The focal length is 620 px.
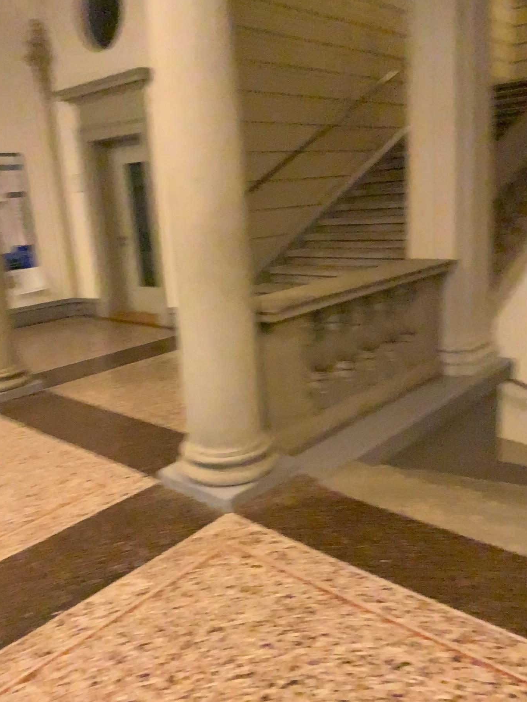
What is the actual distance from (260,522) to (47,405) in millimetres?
2440

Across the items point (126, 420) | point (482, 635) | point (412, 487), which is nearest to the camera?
point (482, 635)

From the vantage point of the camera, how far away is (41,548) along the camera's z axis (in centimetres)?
272

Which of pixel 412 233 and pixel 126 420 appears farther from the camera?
pixel 412 233

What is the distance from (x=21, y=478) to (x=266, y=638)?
6.34 feet

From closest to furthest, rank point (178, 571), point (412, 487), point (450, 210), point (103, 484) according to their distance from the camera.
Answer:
point (178, 571)
point (412, 487)
point (103, 484)
point (450, 210)

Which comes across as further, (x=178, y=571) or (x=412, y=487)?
(x=412, y=487)

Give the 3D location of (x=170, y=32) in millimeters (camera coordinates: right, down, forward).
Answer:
(-396, -1355, 2600)

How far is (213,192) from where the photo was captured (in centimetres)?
280

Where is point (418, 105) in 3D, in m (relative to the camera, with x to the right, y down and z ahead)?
(1.12, -1.78, 4.45)

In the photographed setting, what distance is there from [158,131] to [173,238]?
47 cm

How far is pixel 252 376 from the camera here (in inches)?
131

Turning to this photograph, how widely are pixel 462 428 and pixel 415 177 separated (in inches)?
78.5

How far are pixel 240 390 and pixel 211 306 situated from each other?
52 centimetres

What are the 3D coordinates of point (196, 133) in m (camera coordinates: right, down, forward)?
(-0.29, -0.96, 2.71)

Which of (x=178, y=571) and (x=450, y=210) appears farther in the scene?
(x=450, y=210)

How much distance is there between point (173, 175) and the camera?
272 cm

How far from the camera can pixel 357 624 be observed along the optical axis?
2.14 metres

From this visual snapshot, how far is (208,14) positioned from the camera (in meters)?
2.64

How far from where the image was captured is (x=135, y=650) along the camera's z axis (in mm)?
2093

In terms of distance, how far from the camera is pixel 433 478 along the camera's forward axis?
3.17 metres

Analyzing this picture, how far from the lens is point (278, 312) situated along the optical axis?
341cm

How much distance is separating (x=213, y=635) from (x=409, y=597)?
71 cm
